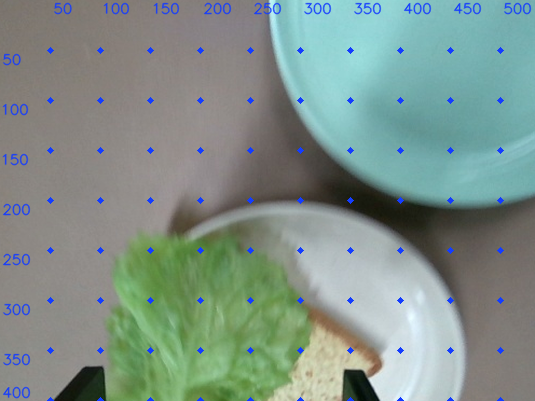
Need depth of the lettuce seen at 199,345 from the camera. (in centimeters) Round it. Relative to the camera, the lettuce seen at 199,345 sits at a depth of 22 centimetres.
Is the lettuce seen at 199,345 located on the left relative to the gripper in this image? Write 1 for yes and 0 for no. 1
